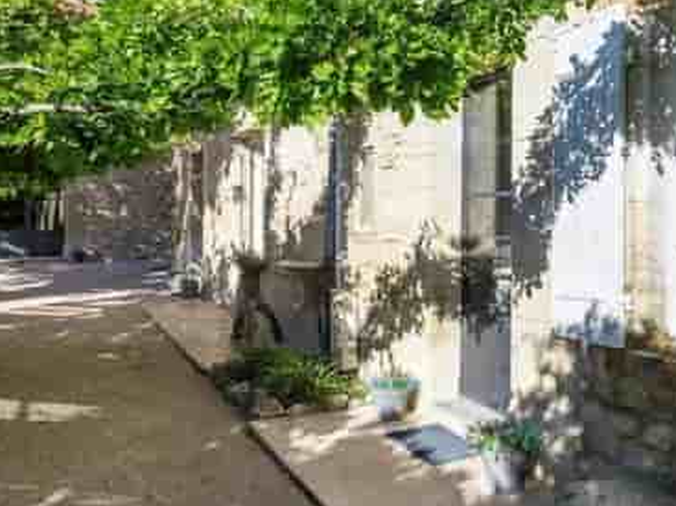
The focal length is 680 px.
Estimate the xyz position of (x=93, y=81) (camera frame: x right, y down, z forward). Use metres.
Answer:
(-0.93, -0.65, 2.55)

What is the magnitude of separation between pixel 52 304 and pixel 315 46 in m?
9.31

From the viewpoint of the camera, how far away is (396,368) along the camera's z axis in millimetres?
5347

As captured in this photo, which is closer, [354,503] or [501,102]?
[354,503]

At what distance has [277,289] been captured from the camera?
23.6 ft

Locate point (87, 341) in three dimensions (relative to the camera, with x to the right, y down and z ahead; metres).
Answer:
(-2.87, 0.99, 7.89)

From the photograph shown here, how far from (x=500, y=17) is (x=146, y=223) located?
54.0ft

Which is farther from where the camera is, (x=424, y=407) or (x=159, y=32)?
(x=424, y=407)

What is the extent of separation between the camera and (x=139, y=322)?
9.11 meters

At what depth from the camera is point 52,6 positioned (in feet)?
9.79

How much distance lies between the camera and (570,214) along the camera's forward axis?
3.41 metres

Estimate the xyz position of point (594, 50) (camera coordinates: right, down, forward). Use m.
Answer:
(1.22, -0.97, 3.21)

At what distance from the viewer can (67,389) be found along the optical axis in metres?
5.91

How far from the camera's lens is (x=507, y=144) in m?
4.34

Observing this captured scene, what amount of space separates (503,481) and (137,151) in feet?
8.12

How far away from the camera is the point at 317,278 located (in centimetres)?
643

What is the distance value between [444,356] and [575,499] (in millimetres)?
2173

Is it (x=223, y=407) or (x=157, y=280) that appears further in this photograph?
(x=157, y=280)

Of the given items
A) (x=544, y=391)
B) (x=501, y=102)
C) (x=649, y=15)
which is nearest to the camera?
(x=649, y=15)

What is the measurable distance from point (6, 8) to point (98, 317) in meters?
7.27

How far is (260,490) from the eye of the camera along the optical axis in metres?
3.86

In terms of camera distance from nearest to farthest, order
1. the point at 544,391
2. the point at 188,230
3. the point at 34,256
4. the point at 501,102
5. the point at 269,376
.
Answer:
the point at 544,391 → the point at 501,102 → the point at 269,376 → the point at 188,230 → the point at 34,256

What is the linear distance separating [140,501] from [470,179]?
283 centimetres
